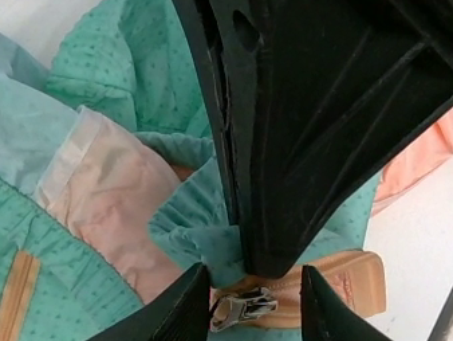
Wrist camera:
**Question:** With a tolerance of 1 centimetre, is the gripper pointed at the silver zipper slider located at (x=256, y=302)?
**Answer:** no

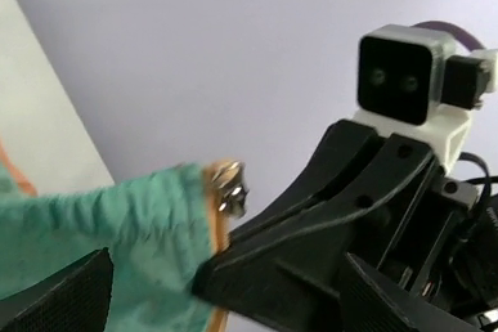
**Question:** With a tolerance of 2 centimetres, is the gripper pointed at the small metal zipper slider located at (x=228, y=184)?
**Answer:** yes

